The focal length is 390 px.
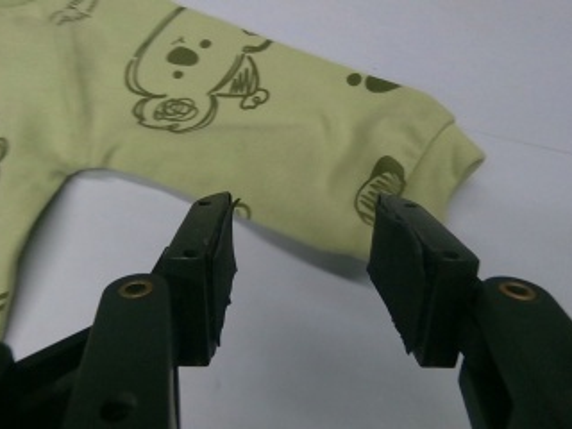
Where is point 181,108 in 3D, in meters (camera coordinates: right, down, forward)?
(-0.049, -0.050, 0.182)

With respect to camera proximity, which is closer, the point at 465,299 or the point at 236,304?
the point at 465,299

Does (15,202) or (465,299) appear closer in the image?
(465,299)

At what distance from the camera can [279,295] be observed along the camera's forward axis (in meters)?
0.153

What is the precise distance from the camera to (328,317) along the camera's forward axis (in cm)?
15.0

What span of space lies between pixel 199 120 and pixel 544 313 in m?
0.153

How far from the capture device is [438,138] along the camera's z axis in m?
0.156

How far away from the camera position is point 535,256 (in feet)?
0.516

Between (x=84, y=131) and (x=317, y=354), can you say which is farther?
(x=84, y=131)

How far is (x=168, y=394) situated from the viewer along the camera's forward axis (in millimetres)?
49

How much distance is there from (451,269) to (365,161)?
0.092 metres

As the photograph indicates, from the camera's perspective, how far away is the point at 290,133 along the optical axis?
0.174 metres

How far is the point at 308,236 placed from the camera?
0.154m

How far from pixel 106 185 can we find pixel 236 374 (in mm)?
100

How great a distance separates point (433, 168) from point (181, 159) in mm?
105

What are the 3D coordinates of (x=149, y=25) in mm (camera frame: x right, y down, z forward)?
(-72, -100, 203)

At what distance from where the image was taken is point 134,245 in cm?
16.1

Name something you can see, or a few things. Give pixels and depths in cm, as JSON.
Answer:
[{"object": "outstretched sleeve", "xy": [315, 152], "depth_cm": 17.0}]
